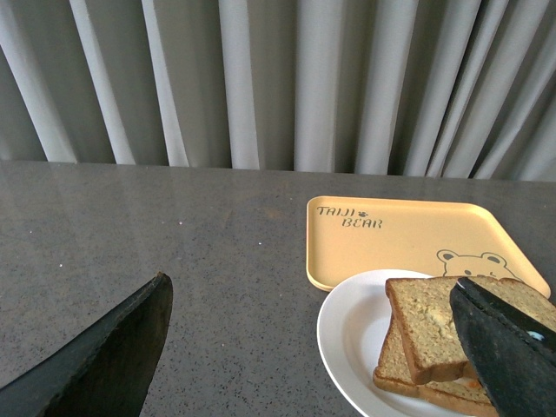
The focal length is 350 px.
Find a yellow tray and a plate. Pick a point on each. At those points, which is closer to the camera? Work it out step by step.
Yellow tray: at (356, 234), depth ≈ 53.0 cm
Plate: at (354, 316), depth ≈ 38.1 cm
Compare the depths: 38.1 < 53.0
Closer to the camera: plate
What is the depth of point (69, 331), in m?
0.379
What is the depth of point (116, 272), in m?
0.462
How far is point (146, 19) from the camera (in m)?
0.547
